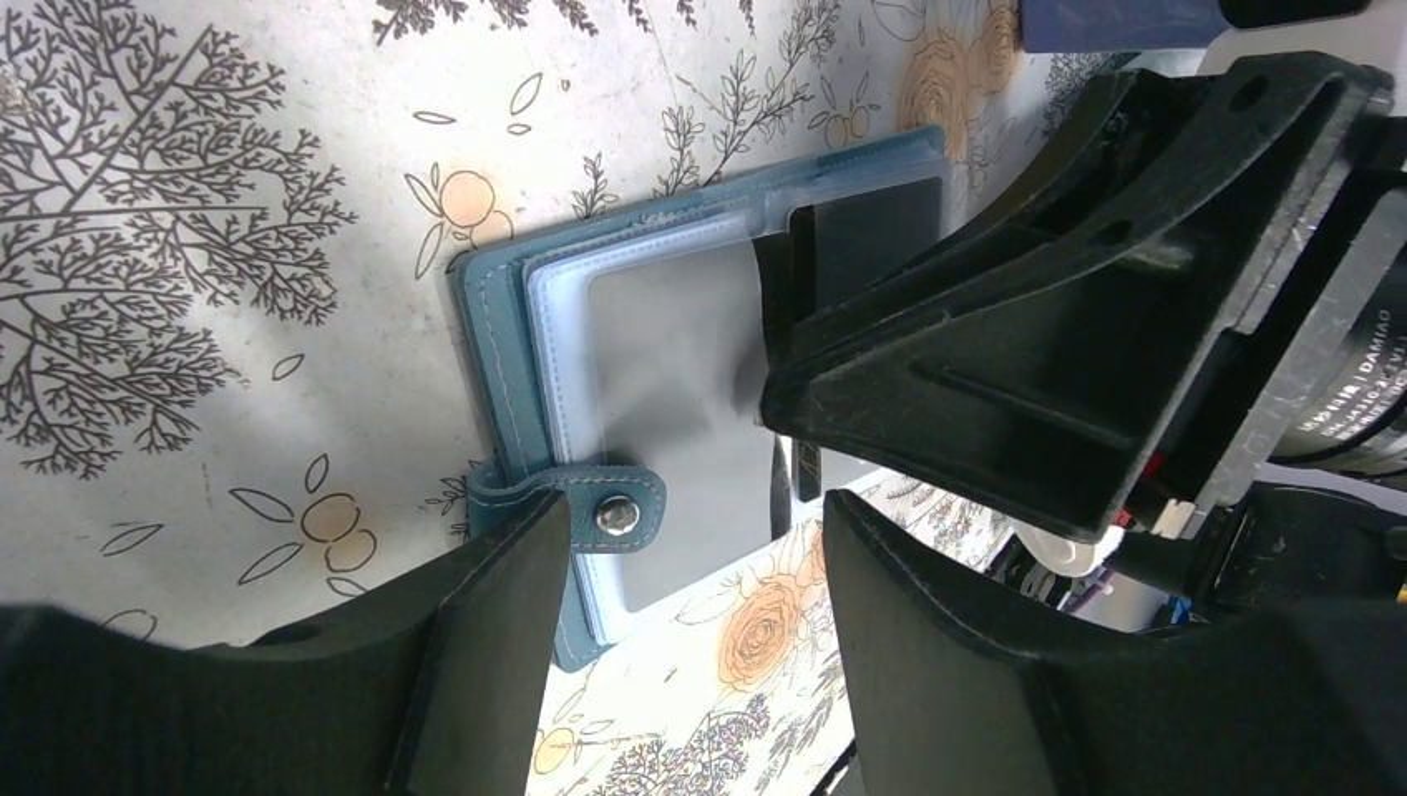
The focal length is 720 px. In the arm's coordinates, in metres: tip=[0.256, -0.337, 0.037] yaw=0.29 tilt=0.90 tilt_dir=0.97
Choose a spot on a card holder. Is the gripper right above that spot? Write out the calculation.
Card holder: at (525, 281)
Where the gripper would land: (657, 475)
Gap right in the image ≈ -0.025 m
Gap up in the image ≈ 0.046 m
Image right, in the arm's axes = (cos(yaw), sin(yaw)) = (cos(0.29), sin(0.29)) = (0.958, 0.286)
Image up, in the arm's axes = (-sin(yaw), cos(yaw)) = (-0.286, 0.958)
Move = gap right × image right + gap up × image up = -0.025 × (0.958, 0.286) + 0.046 × (-0.286, 0.958) = (-0.037, 0.037) m
Goal = tip + move = (0.256, -0.337) + (-0.037, 0.037) = (0.219, -0.300) m
Distance to move = √((-0.037)² + 0.037²) = 0.052 m
Lined up (within 0.02 m)? 0.052 ≥ 0.02, so no
